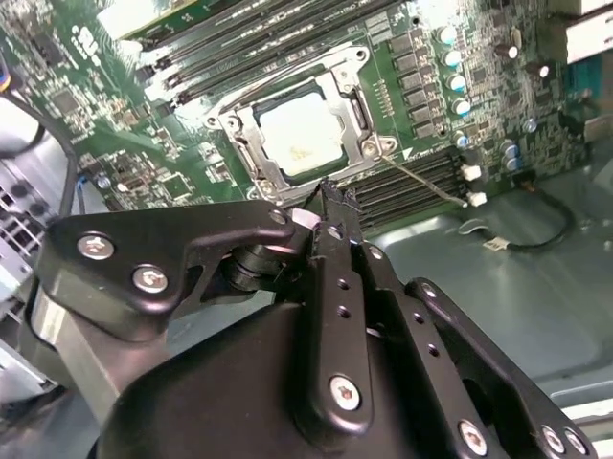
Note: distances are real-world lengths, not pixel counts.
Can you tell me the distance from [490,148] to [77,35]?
247 mm

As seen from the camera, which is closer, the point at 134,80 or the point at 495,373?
the point at 495,373

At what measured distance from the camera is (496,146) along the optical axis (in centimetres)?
23.5

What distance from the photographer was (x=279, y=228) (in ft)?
0.366

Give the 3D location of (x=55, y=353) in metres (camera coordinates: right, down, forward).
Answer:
(-0.049, 0.025, 0.074)

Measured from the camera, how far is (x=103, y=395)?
0.062 meters

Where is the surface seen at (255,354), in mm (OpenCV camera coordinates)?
(-9, 23, 70)

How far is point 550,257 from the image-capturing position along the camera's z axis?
202mm

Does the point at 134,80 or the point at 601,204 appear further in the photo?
the point at 134,80

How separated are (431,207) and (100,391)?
0.232 metres

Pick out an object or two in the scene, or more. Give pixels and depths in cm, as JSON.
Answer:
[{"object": "lowered cpu cover", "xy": [244, 143], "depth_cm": 23.0}, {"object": "locking lever", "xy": [426, 183], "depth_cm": 24.6}]

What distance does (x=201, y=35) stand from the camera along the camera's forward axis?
0.199 meters

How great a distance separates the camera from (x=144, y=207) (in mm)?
262

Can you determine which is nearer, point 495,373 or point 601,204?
point 495,373

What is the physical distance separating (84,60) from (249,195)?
0.121 metres

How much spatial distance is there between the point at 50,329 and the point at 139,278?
2.1 centimetres

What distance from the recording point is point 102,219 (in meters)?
0.076

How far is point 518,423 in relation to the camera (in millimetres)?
81
